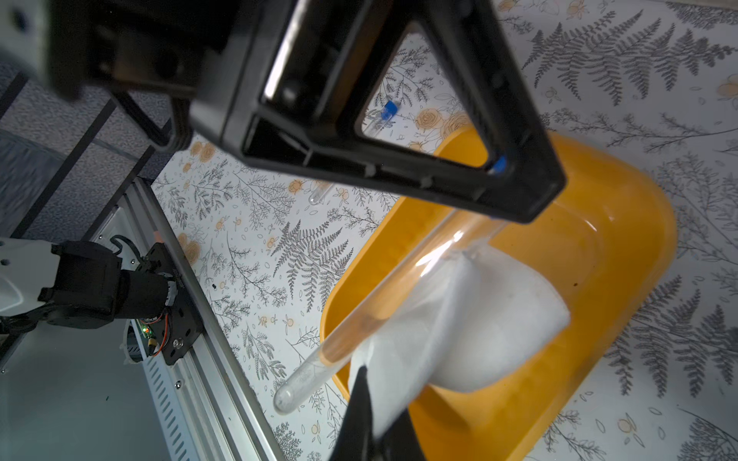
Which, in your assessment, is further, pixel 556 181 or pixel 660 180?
pixel 660 180

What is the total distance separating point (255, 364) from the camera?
31.5 cm

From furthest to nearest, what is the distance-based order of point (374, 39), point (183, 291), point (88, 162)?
1. point (88, 162)
2. point (183, 291)
3. point (374, 39)

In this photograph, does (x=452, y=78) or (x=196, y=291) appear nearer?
(x=452, y=78)

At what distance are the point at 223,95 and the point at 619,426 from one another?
11.50 inches

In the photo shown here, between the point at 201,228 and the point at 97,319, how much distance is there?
16.1 cm

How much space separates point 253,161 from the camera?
2.38 inches

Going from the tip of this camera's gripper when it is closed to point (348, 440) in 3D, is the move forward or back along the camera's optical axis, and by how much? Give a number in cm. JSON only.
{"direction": "back", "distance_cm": 3.1}

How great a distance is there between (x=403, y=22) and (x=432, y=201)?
4.0cm

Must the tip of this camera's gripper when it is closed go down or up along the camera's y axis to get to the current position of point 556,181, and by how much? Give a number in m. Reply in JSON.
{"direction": "up", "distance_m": 0.063}

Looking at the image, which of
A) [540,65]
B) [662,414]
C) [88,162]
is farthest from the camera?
[88,162]

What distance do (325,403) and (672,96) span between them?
420 mm

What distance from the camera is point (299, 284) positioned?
32.2 cm

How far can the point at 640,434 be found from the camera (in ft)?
0.591

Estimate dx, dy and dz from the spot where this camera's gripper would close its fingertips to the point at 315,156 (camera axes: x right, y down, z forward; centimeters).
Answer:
(-1.4, -6.8, -3.3)

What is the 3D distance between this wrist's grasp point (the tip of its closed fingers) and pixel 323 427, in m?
0.223

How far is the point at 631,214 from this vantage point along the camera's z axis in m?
0.180

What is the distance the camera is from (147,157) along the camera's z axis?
21.94 inches

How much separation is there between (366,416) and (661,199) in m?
0.208

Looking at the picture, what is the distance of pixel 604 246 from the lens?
21.2 cm

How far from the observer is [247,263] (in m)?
0.364

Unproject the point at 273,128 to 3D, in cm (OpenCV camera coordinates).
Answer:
(-2.3, -2.3, 6.1)

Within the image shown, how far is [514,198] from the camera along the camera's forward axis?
6.9cm

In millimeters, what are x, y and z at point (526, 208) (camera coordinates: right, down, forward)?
(41, -6, 69)

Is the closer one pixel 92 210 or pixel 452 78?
pixel 452 78

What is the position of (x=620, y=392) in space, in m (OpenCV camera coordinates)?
(0.182, 0.110, 0.189)

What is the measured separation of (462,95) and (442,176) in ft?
0.063
